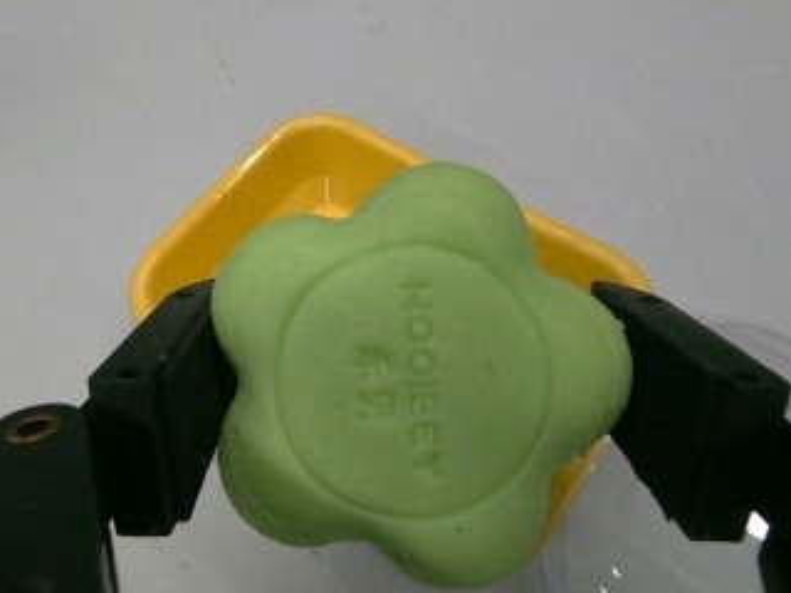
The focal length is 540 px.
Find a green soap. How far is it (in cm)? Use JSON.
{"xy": [433, 364], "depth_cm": 6.7}
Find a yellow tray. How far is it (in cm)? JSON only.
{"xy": [322, 161], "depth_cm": 18.5}
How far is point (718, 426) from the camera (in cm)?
6.8
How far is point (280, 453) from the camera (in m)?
0.069
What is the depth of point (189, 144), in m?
0.230
